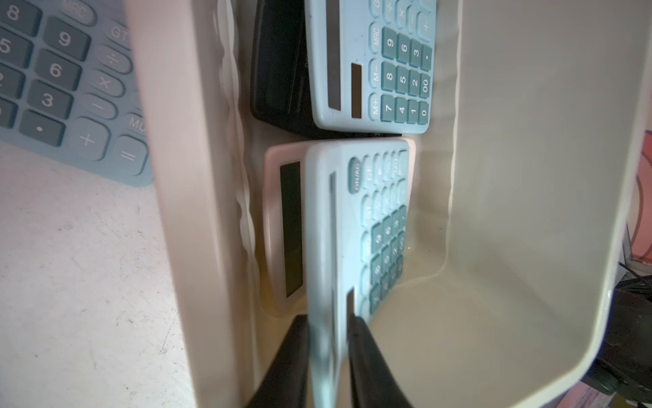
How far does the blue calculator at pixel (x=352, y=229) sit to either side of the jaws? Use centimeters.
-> 1.3 centimeters to the right
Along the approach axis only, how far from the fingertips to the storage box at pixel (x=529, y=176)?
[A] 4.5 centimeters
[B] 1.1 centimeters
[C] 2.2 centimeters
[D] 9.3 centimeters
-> D
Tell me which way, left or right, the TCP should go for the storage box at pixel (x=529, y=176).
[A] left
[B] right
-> B
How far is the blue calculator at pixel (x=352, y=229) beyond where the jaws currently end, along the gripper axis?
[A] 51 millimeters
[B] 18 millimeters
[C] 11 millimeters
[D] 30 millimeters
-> D
